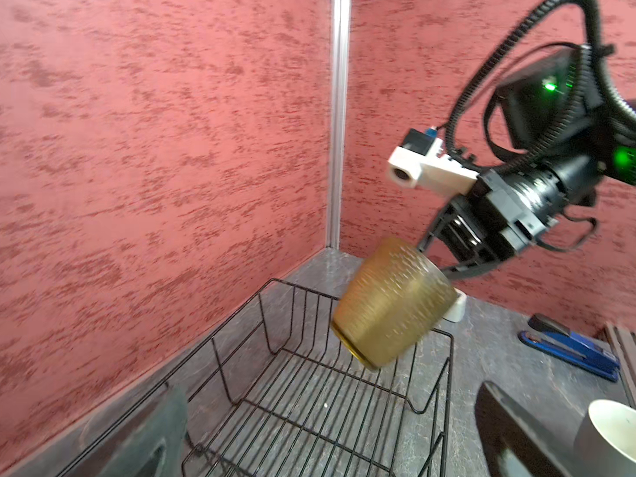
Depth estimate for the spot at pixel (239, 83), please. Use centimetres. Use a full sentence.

The depth of the spot at pixel (239, 83) is 55.0 centimetres.

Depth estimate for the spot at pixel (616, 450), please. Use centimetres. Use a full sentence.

The depth of the spot at pixel (616, 450) is 31.7 centimetres.

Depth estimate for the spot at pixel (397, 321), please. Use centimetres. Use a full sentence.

The depth of the spot at pixel (397, 321) is 19.7 centimetres.

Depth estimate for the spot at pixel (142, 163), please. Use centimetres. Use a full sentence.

The depth of the spot at pixel (142, 163) is 44.7 centimetres.

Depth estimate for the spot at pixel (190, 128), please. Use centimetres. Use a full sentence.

The depth of the spot at pixel (190, 128) is 49.4 centimetres.

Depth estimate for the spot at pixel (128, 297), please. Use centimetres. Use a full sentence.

The depth of the spot at pixel (128, 297) is 48.4 centimetres.

